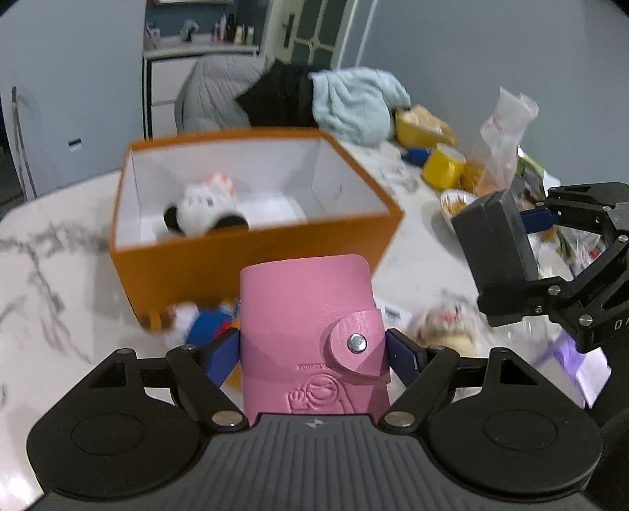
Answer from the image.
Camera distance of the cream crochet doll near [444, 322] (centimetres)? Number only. 26.7
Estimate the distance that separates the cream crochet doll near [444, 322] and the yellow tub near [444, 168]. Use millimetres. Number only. 420
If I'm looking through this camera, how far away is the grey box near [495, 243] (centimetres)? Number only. 15.5
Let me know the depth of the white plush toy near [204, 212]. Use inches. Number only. 12.2
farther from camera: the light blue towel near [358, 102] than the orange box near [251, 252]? Yes.
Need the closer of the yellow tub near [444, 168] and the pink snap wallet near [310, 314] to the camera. pink snap wallet
